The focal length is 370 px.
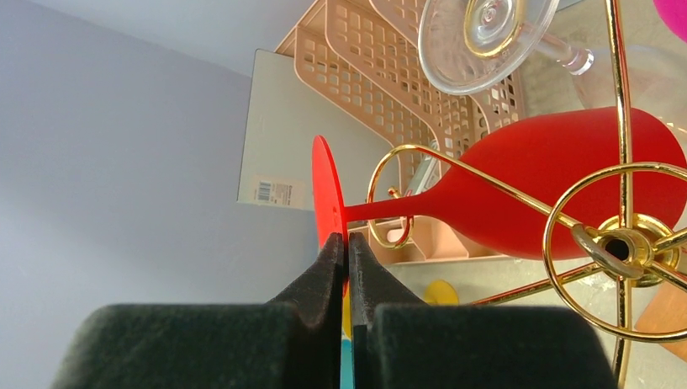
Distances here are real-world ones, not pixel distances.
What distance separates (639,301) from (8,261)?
36.22 inches

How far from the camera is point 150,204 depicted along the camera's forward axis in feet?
2.45

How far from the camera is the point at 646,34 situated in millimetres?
391

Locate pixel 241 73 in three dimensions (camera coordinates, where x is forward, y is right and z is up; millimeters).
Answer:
(858, -237, 281)

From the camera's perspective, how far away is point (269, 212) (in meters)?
0.88

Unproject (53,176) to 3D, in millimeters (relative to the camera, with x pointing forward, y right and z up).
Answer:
(668, -528, 33)

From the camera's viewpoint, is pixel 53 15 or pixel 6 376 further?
pixel 53 15

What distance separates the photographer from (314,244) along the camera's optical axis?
93.8 cm

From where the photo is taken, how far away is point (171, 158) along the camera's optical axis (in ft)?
2.53

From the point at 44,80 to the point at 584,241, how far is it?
2.824ft

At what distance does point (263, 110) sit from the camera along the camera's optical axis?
1.756 ft

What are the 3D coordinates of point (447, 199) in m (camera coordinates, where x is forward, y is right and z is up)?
(0.174, 0.050, -0.002)

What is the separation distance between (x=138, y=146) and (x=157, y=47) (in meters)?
0.21

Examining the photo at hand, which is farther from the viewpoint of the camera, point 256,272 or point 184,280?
point 256,272

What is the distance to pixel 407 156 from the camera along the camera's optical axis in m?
0.57

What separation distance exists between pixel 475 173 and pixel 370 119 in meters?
0.40

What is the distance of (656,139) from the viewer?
0.16 metres

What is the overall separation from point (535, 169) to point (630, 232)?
54 millimetres

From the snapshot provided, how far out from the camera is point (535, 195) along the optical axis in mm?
159

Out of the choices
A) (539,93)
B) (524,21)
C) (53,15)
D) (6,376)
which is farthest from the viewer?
(53,15)

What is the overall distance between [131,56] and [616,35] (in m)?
0.84

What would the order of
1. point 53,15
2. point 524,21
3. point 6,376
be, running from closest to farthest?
point 524,21 < point 6,376 < point 53,15

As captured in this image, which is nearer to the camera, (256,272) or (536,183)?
(536,183)
